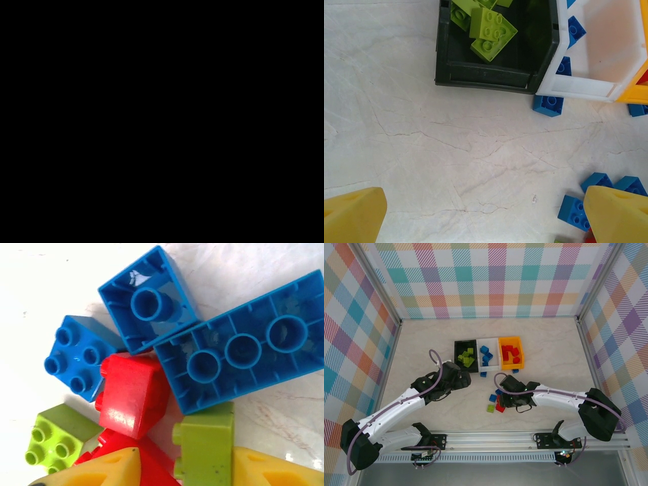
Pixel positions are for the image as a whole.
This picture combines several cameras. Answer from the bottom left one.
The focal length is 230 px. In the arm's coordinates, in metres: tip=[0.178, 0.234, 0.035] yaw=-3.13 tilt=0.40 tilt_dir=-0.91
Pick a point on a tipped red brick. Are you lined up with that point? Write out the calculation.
Tipped red brick: at (131, 396)
Spot straight below the gripper: (184, 458)
Error right in the picture ≈ -0.021 m
Error up in the picture ≈ 0.026 m
Picture right, in the arm's axes = (cos(yaw), sin(yaw)) = (cos(-3.13), sin(-3.13)) = (-1.000, -0.012)
Picture up, in the arm's axes = (-sin(yaw), cos(yaw)) = (0.012, -1.000)
Move = error right · picture right + error up · picture up = -0.021 · (-1.000, -0.012) + 0.026 · (0.012, -1.000) = (0.021, -0.026) m
New position = tip + move = (0.178, 0.234) + (0.021, -0.026) = (0.199, 0.208) m
Length of the move = √(0.021² + (-0.026)²) = 0.033 m
Lined up (within 0.02 m)? 0.033 ≥ 0.02, so no
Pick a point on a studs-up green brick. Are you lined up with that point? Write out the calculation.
Studs-up green brick: at (54, 439)
Spot straight below the gripper: (184, 458)
Error right in the picture ≈ -0.076 m
Error up in the picture ≈ -0.004 m
Picture right, in the arm's axes = (cos(yaw), sin(yaw)) = (cos(-3.13), sin(-3.13)) = (-1.000, -0.012)
Picture up, in the arm's axes = (-sin(yaw), cos(yaw)) = (0.012, -1.000)
Move = error right · picture right + error up · picture up = -0.076 · (-1.000, -0.012) + (-0.004) · (0.012, -1.000) = (0.076, 0.005) m
New position = tip + move = (0.178, 0.234) + (0.076, 0.005) = (0.254, 0.239) m
Length of the move = √(0.076² + 0.005²) = 0.076 m
Lined up (within 0.02 m)? 0.076 ≥ 0.02, so no
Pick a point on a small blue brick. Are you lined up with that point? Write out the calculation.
Small blue brick: at (149, 298)
Spot straight below the gripper: (184, 458)
Error right in the picture ≈ -0.018 m
Error up in the picture ≈ 0.066 m
Picture right, in the arm's axes = (cos(yaw), sin(yaw)) = (cos(-3.13), sin(-3.13)) = (-1.000, -0.012)
Picture up, in the arm's axes = (-sin(yaw), cos(yaw)) = (0.012, -1.000)
Move = error right · picture right + error up · picture up = -0.018 · (-1.000, -0.012) + 0.066 · (0.012, -1.000) = (0.019, -0.066) m
New position = tip + move = (0.178, 0.234) + (0.019, -0.066) = (0.197, 0.168) m
Length of the move = √(0.019² + (-0.066)²) = 0.069 m
Lined up (within 0.02 m)? 0.069 ≥ 0.02, so no
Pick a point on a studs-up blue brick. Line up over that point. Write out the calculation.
Studs-up blue brick: at (77, 359)
Spot straight below the gripper: (184, 458)
Error right in the picture ≈ -0.056 m
Error up in the picture ≈ 0.040 m
Picture right, in the arm's axes = (cos(yaw), sin(yaw)) = (cos(-3.13), sin(-3.13)) = (-1.000, -0.012)
Picture up, in the arm's axes = (-sin(yaw), cos(yaw)) = (0.012, -1.000)
Move = error right · picture right + error up · picture up = -0.056 · (-1.000, -0.012) + 0.040 · (0.012, -1.000) = (0.056, -0.039) m
New position = tip + move = (0.178, 0.234) + (0.056, -0.039) = (0.234, 0.195) m
Length of the move = √(0.056² + (-0.039)²) = 0.068 m
Already lined up (within 0.02 m)? 0.068 ≥ 0.02, so no
